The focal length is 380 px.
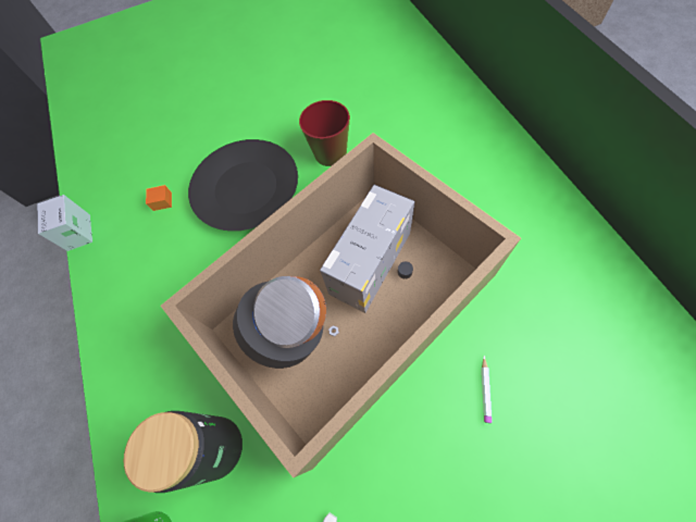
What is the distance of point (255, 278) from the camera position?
0.575 m

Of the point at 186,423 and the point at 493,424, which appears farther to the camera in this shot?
the point at 493,424

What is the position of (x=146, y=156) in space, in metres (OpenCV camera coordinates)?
(-0.395, -0.206, 0.747)

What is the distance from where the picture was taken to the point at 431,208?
22.31 inches

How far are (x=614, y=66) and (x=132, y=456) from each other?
724mm

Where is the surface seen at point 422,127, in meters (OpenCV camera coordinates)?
(0.141, -0.252, 0.722)

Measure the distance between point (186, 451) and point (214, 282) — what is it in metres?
0.206

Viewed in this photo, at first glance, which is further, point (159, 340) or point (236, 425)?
point (159, 340)

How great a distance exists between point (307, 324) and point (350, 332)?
137 millimetres

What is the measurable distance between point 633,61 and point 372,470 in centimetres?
61.8

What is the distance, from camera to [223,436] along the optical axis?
452mm

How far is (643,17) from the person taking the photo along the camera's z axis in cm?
202.7

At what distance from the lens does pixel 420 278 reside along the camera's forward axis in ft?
1.937

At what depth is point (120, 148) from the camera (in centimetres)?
76.2

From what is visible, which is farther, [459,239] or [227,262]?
[459,239]

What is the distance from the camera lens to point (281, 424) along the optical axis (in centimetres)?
46.6

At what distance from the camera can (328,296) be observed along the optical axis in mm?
590
